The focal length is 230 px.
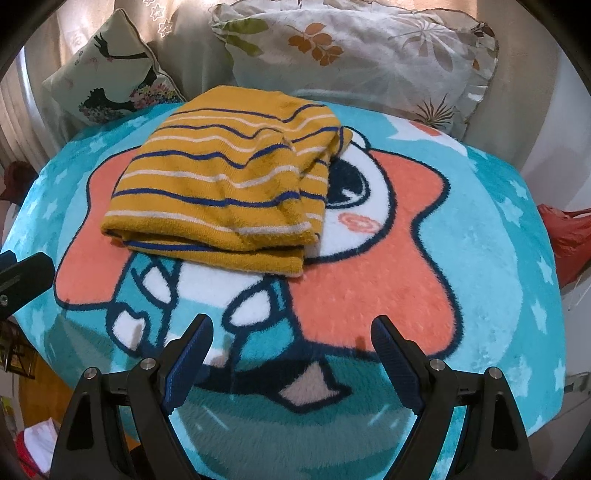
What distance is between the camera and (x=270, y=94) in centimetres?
23.4

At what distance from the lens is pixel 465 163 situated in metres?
0.252

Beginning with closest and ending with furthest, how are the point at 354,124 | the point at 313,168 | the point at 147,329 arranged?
1. the point at 147,329
2. the point at 313,168
3. the point at 354,124

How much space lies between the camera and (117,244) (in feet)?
0.605

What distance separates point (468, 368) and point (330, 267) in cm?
14.9

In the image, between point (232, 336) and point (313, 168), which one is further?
point (313, 168)

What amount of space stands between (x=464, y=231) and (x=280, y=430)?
248 millimetres

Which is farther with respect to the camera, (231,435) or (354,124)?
(354,124)

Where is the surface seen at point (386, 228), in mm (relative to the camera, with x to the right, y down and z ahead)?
(86, -23, 192)

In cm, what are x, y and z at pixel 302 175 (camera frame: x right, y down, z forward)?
(0.9, -6.4, 17.9)

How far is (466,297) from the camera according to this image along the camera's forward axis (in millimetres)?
155

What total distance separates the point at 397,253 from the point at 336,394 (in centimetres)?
12.3

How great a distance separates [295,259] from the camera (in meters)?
0.158

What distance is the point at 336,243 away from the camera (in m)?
0.185

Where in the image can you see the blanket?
[491, 259]

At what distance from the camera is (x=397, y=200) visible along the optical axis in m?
0.210

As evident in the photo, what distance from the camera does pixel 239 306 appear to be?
159 millimetres

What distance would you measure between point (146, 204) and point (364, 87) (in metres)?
0.346

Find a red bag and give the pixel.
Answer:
(569,236)
